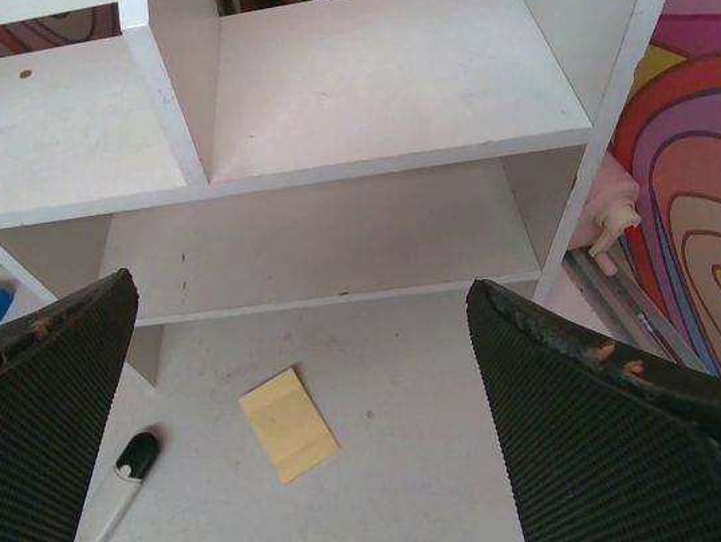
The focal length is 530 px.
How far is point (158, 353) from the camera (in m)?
0.488
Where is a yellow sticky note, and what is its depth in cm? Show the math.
Position in the image: (291, 431)
Opposite edges: (263, 385), (312, 467)
Span in pixels = sqrt((312 - 263)**2 + (467 - 385)**2) = 96 px
True span ~ 7.5 cm
Depth = focal length * true span / span in pixels = 530 * 7.5 / 96 = 41.4 cm
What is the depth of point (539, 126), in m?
0.247
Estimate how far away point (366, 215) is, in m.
0.391
